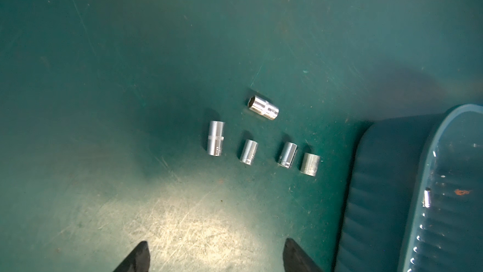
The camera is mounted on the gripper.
Distance from the fingertips to the small shiny socket seen at column 251, row 145: 7.6 centimeters.
